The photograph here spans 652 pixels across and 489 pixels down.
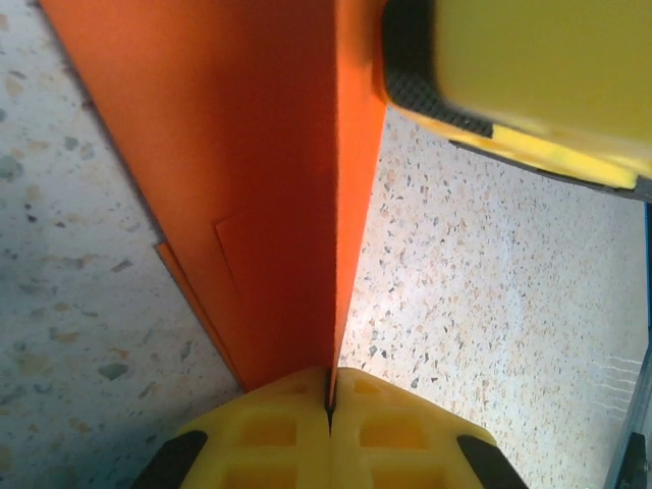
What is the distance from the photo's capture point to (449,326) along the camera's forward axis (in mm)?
145

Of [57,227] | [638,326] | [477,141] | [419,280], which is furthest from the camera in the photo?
[638,326]

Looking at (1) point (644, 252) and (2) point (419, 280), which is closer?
(2) point (419, 280)

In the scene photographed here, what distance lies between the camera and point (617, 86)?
0.118ft

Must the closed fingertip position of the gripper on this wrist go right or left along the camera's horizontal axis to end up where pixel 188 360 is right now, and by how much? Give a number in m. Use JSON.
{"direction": "left", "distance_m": 0.027}

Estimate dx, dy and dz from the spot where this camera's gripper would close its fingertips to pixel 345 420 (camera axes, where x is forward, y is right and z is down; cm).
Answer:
(-2.7, 0.2, -0.5)

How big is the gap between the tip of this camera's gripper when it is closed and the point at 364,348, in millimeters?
21

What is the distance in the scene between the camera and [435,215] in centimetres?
13.7

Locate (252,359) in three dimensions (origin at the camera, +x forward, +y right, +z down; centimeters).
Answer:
(8.3, -1.5, 2.4)

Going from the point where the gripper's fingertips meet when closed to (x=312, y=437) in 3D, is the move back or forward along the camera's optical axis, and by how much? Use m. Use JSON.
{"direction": "back", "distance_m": 0.032}

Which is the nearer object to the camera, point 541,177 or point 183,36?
point 183,36

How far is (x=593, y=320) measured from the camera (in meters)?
0.296

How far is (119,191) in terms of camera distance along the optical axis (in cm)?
6.7

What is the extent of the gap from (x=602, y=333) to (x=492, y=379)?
211mm

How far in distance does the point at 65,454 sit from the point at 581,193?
0.307m

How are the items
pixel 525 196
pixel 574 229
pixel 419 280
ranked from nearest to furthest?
pixel 419 280 < pixel 525 196 < pixel 574 229

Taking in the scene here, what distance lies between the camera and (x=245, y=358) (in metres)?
0.082

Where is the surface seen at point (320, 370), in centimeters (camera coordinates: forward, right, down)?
(8.7, -0.1, 2.8)

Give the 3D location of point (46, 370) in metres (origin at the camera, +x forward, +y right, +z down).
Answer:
(0.060, -0.043, 0.019)

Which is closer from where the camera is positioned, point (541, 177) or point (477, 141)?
point (477, 141)

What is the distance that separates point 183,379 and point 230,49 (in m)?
0.063

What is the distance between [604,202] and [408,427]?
0.334 meters

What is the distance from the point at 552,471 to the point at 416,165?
8.54 inches

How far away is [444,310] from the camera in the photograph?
0.142m

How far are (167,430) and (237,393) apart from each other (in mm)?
15

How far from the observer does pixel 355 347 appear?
109mm

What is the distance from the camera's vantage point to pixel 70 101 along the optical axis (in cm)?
6.2
